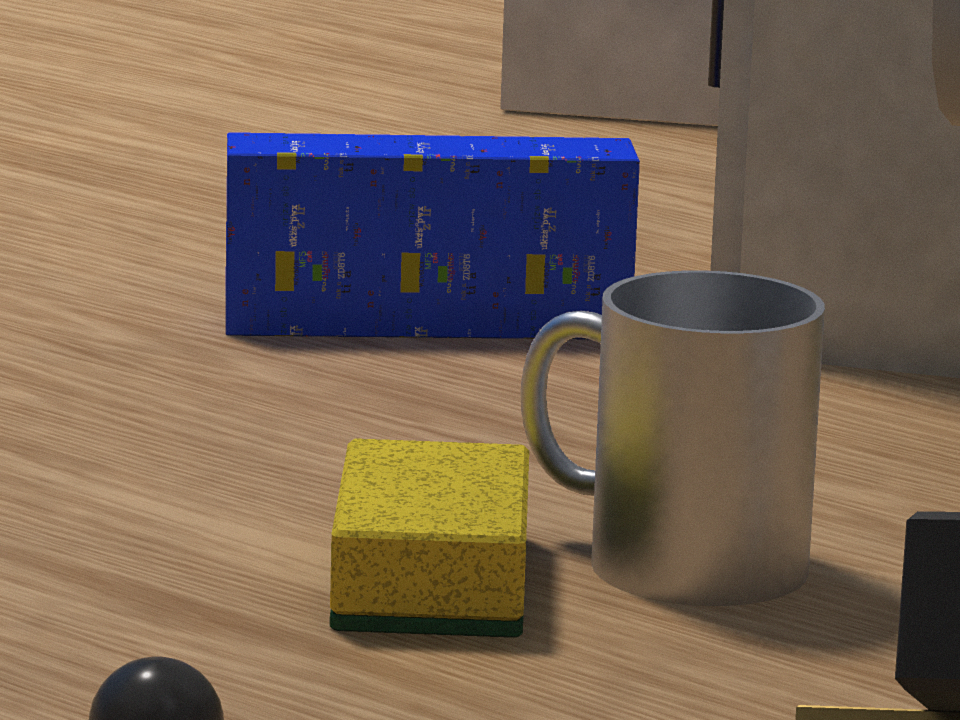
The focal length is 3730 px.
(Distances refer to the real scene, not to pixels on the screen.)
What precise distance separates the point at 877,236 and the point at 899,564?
0.254 m

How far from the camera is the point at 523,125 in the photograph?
2.050 metres

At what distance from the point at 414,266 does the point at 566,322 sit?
0.888 ft

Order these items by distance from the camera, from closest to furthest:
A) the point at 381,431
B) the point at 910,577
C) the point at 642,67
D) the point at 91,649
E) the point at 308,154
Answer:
1. the point at 910,577
2. the point at 91,649
3. the point at 381,431
4. the point at 308,154
5. the point at 642,67

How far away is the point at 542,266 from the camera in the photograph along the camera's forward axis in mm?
1655

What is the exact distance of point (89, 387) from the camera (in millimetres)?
1578

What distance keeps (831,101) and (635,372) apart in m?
0.307

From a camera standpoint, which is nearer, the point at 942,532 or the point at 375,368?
the point at 942,532

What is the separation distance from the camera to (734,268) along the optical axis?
64.87 inches

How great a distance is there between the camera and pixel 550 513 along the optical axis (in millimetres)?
1445

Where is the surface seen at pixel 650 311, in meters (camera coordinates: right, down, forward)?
(0.064, -0.018, 1.396)

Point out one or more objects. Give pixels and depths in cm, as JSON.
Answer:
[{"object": "sponge", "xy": [430, 538], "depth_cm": 130.8}, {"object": "mug", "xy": [694, 433], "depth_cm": 133.5}]

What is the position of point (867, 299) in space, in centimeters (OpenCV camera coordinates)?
(16.9, -2.6, 162.9)

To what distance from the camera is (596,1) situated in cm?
204.5

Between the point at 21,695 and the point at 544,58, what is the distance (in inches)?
34.40

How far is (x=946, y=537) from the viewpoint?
0.810 m

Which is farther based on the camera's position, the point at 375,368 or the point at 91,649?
the point at 375,368

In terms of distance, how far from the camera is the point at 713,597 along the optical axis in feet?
4.441
